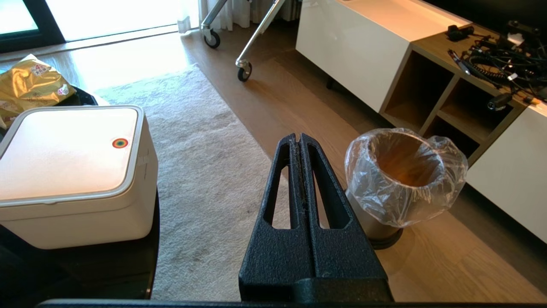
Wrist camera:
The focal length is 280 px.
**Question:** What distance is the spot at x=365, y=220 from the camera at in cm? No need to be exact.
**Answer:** 82 cm

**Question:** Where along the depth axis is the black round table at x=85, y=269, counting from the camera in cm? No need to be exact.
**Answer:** 34 cm

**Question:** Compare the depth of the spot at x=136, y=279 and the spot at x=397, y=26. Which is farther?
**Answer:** the spot at x=397, y=26

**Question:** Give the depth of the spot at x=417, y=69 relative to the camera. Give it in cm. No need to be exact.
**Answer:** 101 cm

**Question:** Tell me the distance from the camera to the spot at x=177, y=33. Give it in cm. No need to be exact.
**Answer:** 172 cm

